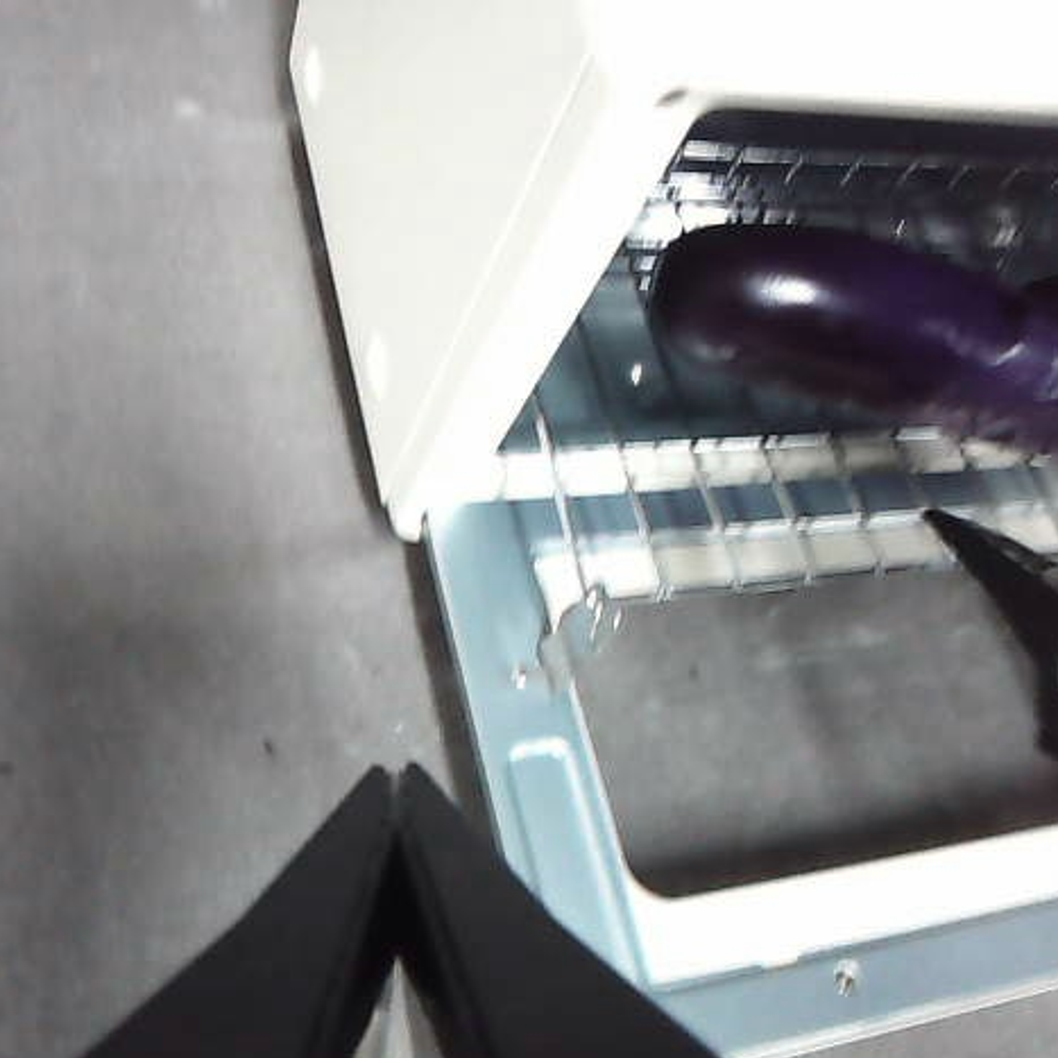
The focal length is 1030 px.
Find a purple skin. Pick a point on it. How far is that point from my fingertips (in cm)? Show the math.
Where the fingertips would meet: pixel (406, 792), depth: about 12.3 cm
Purple skin: pixel (830, 316), depth: about 24.1 cm
Ahead = object depth - fingertip depth = 24.1 - 12.3 = 11.8 cm
Right of the fingertips: about 10.0 cm
Down from the fingertips: about -8.3 cm
Total distance = sqrt(ahead^2 + right^2 + down^2) = sqrt(11.8^2 + 10.0^2 + (-8.3)^2) = 17.6 cm
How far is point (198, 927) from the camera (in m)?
0.28
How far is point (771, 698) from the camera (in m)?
0.35
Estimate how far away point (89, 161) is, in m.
0.39
